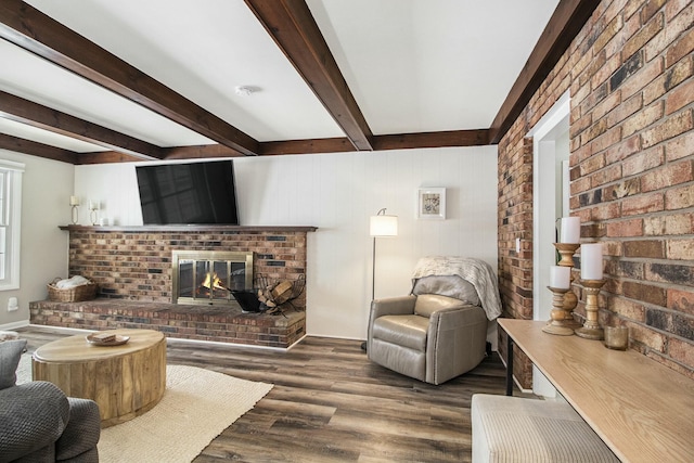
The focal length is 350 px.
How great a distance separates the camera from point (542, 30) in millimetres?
1978

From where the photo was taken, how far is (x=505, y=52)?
7.31ft

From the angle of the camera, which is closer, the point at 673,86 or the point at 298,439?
the point at 673,86

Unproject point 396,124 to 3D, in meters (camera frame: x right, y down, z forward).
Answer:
(0.51, -1.11, 3.68)

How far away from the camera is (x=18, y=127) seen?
152 inches

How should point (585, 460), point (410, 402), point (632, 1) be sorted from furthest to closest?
point (410, 402) > point (632, 1) > point (585, 460)

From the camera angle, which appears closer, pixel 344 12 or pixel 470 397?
pixel 344 12

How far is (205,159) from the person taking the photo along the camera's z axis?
4.64 meters

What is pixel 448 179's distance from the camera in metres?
3.99

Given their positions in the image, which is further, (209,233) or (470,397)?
(209,233)

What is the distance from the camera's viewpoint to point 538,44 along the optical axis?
6.84ft

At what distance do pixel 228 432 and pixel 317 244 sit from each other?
2.42m

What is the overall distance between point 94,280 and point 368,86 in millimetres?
4680

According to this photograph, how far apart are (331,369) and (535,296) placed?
5.99ft

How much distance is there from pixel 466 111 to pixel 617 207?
2.15 metres

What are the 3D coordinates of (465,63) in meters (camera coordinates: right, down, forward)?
(0.79, -1.13, 2.38)

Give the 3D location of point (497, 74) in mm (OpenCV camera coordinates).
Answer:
(1069, -1119, 2525)

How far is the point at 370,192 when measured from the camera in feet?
13.7

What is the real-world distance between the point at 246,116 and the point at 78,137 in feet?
5.81

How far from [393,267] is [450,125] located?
1671mm

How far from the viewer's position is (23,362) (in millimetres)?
3283

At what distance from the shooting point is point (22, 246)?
178 inches

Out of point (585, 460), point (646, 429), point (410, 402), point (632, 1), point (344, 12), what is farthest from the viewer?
point (410, 402)
